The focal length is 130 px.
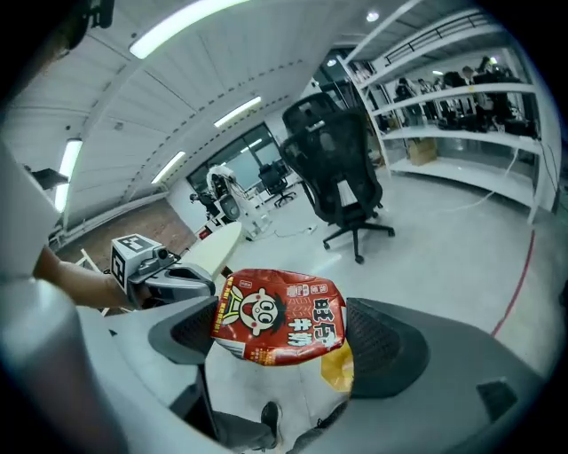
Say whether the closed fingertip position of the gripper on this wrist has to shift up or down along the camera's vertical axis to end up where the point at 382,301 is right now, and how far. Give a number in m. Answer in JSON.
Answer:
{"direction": "down", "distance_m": 0.378}

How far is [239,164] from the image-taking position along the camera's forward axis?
4489mm

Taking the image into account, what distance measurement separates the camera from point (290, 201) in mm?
3481

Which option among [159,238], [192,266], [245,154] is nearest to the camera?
[192,266]

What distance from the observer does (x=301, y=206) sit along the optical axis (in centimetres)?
280.0

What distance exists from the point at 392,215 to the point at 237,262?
2.358 m

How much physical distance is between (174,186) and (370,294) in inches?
246.97

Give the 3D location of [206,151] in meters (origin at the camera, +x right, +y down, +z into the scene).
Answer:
(-2.684, -2.983, 4.013)

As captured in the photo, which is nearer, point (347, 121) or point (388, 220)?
point (347, 121)

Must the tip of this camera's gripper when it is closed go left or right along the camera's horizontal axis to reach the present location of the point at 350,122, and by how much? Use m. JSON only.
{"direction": "right", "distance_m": 0.371}

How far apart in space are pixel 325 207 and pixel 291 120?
0.619 metres

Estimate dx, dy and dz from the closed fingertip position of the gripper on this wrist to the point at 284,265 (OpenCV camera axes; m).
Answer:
(0.048, 0.320, 1.438)

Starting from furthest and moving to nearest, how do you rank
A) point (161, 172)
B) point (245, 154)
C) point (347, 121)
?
point (245, 154) → point (161, 172) → point (347, 121)

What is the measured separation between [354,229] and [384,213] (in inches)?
20.92

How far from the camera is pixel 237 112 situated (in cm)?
238.4

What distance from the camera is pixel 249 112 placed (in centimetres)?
331.2

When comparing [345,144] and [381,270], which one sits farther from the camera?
[381,270]

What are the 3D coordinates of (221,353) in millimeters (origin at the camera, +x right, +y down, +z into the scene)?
(-551, 1111, 933)

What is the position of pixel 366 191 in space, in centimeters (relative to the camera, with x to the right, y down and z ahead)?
(57.6, -29.0, 79.6)

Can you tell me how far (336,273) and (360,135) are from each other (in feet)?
3.325

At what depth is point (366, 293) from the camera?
0.791 m

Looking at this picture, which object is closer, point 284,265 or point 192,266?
point 192,266

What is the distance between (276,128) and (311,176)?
455.0 centimetres

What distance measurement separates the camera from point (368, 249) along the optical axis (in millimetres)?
1057

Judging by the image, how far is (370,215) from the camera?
0.828m

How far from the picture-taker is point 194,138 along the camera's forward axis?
2906mm

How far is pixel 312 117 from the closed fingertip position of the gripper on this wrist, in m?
0.799
